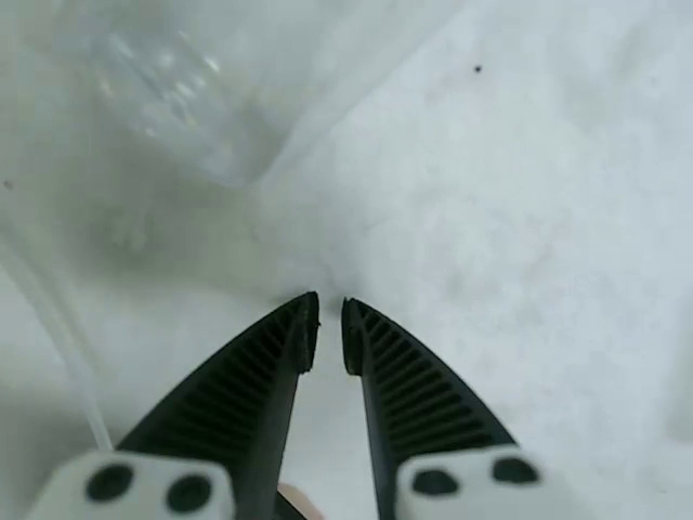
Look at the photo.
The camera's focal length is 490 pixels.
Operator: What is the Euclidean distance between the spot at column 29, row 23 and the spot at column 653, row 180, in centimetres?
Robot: 15.1
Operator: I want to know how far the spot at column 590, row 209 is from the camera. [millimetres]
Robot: 124
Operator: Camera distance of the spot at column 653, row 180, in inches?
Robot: 4.7
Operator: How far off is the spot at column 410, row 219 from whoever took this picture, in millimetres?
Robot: 127
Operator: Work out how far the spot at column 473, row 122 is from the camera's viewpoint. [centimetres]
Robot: 11.6
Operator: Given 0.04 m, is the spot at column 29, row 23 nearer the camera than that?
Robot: No
